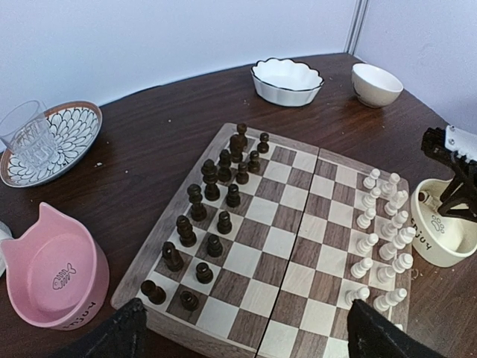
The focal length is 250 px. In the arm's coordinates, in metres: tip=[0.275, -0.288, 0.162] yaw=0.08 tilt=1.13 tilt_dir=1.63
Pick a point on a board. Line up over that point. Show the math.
Board: pixel (272, 302)
Spot straight below the gripper: (239, 342)
Gap right in the image ≈ 0.029 m
Gap up in the image ≈ 0.037 m
Image right, in the arm's axes = (cos(yaw), sin(yaw)) = (cos(0.08), sin(0.08)) = (0.997, 0.080)
Image up, in the arm's axes = (-sin(yaw), cos(yaw)) = (-0.080, 0.997)
Move = gap right × image right + gap up × image up = 0.029 × (0.997, 0.080) + 0.037 × (-0.080, 0.997) = (0.026, 0.039) m
New position = tip + move = (0.275, -0.288) + (0.026, 0.039) = (0.301, -0.249) m
Distance to move = √(0.026² + 0.039²) = 0.047 m
Lined up to begin with (within 0.02 m)? 0.047 ≥ 0.02, so no
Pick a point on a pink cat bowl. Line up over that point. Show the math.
Pink cat bowl: pixel (57, 265)
Spot straight below the gripper: (239, 342)
Gap right in the image ≈ -0.215 m
Gap up in the image ≈ 0.054 m
Image right, in the arm's axes = (cos(yaw), sin(yaw)) = (cos(0.08), sin(0.08)) = (0.997, 0.080)
Image up, in the arm's axes = (-sin(yaw), cos(yaw)) = (-0.080, 0.997)
Move = gap right × image right + gap up × image up = -0.215 × (0.997, 0.080) + 0.054 × (-0.080, 0.997) = (-0.219, 0.037) m
New position = tip + move = (0.275, -0.288) + (-0.219, 0.037) = (0.056, -0.251) m
Distance to move = √((-0.219)² + 0.037²) = 0.222 m
Lined up to begin with (within 0.02 m)? 0.222 ≥ 0.02, so no
